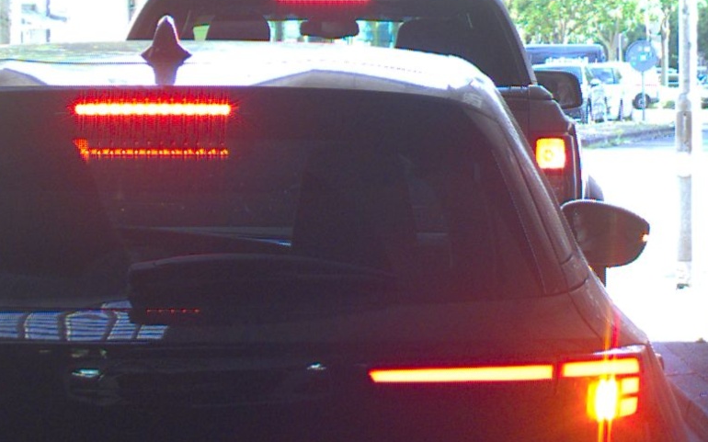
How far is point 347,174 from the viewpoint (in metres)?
5.01

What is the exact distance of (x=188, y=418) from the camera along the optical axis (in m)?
4.56

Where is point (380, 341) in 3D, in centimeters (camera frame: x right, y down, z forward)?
(4, 17, 461)

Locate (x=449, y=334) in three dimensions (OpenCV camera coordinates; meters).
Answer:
(0.14, 0.17, 4.70)

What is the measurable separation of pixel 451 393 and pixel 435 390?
0.10 metres

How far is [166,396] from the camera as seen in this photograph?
15.0 ft

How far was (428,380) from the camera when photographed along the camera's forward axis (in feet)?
15.1

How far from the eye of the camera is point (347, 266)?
16.4 ft

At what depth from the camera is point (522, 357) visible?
15.3 feet

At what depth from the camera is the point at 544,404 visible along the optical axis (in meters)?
4.69

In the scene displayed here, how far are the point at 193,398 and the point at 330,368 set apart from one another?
212mm

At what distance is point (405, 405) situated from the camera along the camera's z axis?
15.2 ft

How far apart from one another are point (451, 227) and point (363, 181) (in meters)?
0.19

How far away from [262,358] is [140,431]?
0.69 feet

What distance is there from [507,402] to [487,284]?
0.18 m

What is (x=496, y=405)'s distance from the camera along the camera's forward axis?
471 centimetres

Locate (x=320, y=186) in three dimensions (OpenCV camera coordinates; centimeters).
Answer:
(-5, -5, 499)

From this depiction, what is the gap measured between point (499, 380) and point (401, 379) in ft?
0.96
